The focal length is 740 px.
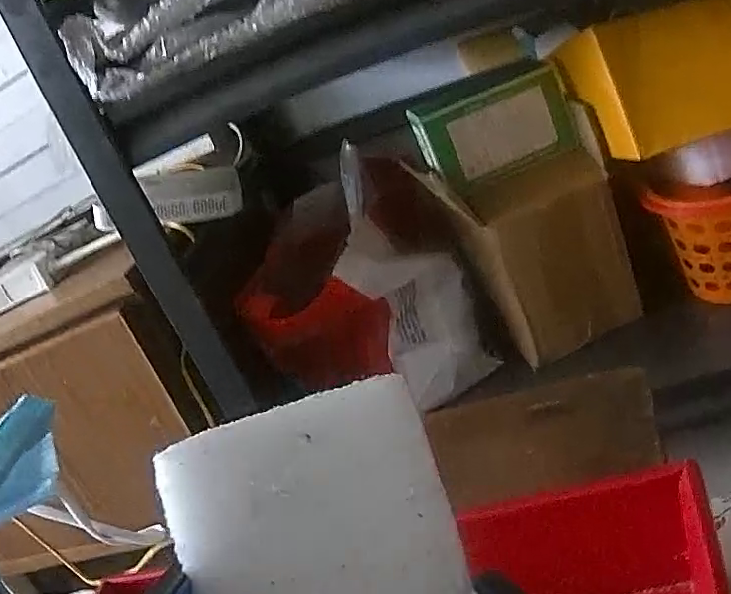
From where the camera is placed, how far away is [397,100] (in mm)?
887

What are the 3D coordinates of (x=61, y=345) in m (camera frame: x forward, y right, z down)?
(0.626, -0.272, 0.038)

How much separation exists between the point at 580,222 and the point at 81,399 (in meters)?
0.480

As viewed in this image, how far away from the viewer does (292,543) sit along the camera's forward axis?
0.124 m

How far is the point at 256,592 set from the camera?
119 millimetres

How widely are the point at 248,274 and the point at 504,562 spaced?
1.495 feet

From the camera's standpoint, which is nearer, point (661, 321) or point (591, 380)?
point (591, 380)

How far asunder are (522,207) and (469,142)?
0.242 ft

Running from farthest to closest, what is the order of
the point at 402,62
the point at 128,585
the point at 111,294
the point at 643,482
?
the point at 402,62, the point at 111,294, the point at 128,585, the point at 643,482

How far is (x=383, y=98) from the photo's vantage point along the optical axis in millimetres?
891

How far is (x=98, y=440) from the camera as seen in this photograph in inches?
26.21

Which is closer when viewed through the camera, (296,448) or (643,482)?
(296,448)

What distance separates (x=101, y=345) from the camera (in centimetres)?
61.9

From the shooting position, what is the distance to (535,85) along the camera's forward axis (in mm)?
637

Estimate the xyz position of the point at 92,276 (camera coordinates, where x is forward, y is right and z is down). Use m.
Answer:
(0.641, -0.245, -0.024)

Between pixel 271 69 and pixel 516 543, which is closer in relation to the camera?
pixel 516 543

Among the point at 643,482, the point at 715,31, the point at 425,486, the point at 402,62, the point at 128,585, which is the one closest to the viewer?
the point at 425,486

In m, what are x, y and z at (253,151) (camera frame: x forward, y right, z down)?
(0.854, -0.129, -0.172)

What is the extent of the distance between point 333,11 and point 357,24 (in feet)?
0.063

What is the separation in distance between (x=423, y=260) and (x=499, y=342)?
0.120 meters

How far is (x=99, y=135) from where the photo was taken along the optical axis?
1.734ft

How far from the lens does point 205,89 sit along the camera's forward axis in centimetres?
52.0

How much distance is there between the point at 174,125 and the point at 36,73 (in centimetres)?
11.9
